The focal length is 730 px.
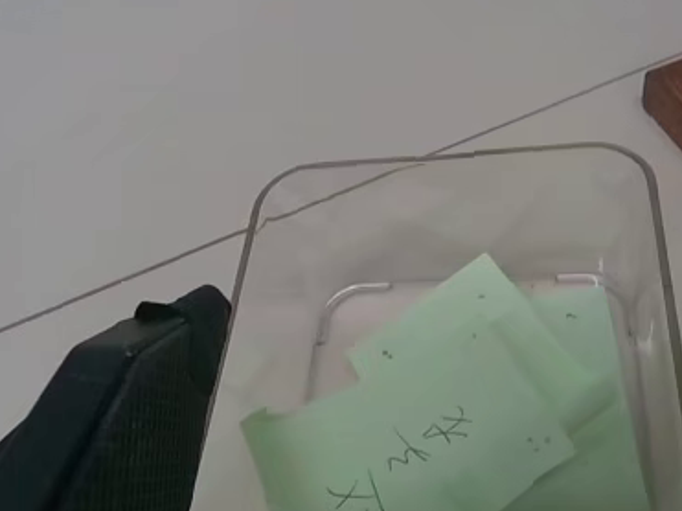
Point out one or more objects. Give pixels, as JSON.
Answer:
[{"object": "clear box", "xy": [659, 364]}]

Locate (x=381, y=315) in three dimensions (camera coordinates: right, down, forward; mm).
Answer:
(12, 18, 215)

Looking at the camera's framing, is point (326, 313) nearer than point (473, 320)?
No

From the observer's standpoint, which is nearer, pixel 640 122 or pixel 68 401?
pixel 68 401

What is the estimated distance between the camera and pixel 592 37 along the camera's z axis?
26.2cm

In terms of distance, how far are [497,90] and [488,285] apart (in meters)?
0.100

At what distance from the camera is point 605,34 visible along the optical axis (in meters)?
0.262

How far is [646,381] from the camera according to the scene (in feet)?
0.585

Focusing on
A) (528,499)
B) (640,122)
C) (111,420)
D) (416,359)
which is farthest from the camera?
(640,122)

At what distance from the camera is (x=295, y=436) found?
0.555 ft

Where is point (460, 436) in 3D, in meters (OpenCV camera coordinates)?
(0.027, 0.041, 0.160)

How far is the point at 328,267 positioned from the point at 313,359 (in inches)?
1.16

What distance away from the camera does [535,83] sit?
25.6 cm

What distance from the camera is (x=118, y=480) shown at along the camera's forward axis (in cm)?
7.0

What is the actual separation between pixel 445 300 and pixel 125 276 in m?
0.116

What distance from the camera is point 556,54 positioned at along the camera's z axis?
0.262m

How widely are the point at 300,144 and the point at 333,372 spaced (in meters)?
0.096

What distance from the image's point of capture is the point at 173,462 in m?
0.083
